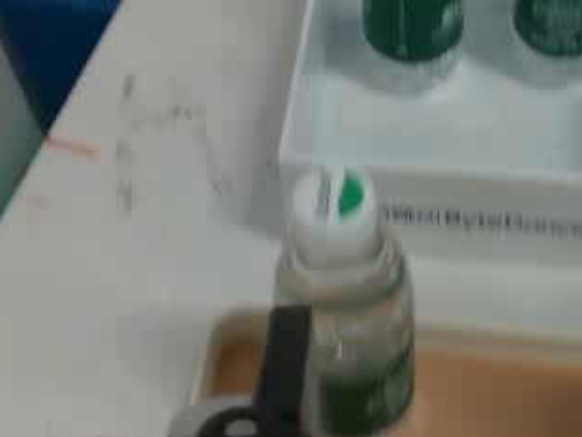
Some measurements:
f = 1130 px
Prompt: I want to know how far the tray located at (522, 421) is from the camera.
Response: Maybe 0.572 metres.

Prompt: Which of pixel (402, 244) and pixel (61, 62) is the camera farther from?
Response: Pixel (61, 62), by depth.

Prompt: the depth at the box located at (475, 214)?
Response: That's 0.598 metres.

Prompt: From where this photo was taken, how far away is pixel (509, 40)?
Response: Its depth is about 0.709 metres.

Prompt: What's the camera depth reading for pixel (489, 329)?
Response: 0.595 metres, roughly.

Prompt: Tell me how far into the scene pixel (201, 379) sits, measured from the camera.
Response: Roughly 0.580 metres from the viewpoint.

